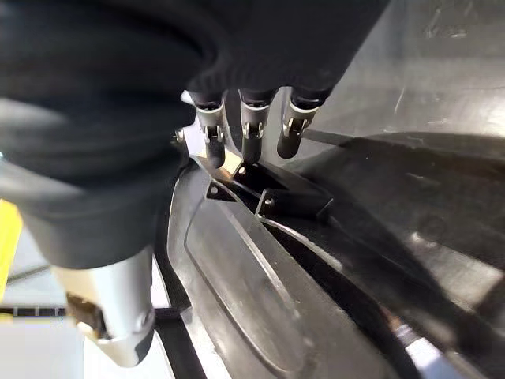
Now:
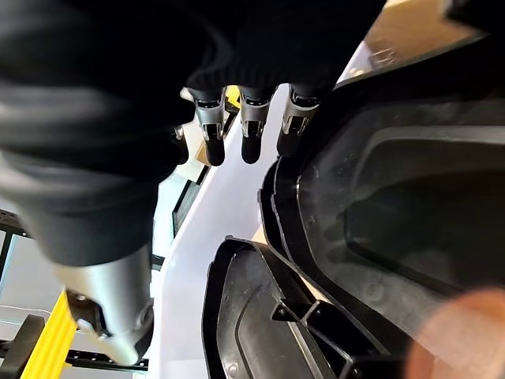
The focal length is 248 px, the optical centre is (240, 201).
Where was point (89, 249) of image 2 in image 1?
on the gripper
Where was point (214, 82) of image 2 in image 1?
on the gripper
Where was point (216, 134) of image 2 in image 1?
on the gripper
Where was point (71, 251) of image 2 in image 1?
on the gripper
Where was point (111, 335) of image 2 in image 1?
on the gripper
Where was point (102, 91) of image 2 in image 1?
on the gripper
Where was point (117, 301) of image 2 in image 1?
on the gripper
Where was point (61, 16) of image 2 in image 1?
on the gripper
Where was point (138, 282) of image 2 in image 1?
on the gripper
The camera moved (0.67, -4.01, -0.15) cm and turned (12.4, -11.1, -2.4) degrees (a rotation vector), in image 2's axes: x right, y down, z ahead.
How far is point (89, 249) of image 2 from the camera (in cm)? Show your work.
In image 1: it moves with the camera, so can't triangulate
Depth by eye ≈ 6.5 cm
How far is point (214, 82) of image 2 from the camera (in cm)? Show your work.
In image 1: it moves with the camera, so can't triangulate
Depth by eye ≈ 7.2 cm
